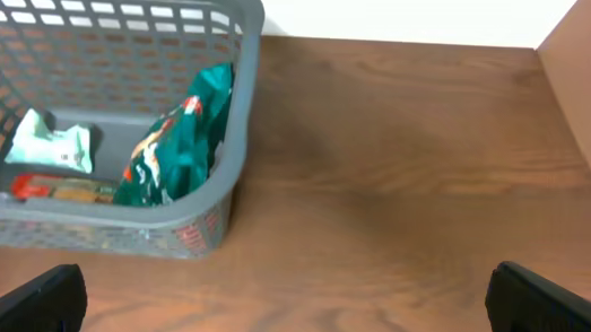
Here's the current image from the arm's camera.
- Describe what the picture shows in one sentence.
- A grey slotted basket holding a few packaged items sits on a brown wooden surface, with two black gripper tips at the bottom corners of the view.
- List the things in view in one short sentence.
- A grey plastic basket, a dark green packet, a small pale green packet, a red and brown item, a wooden surface and two black gripper tips are in view.
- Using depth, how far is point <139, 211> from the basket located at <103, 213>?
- 2.8cm
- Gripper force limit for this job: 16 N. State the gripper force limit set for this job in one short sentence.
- The gripper force limit is 16 N.
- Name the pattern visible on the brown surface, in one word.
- Woodgrain
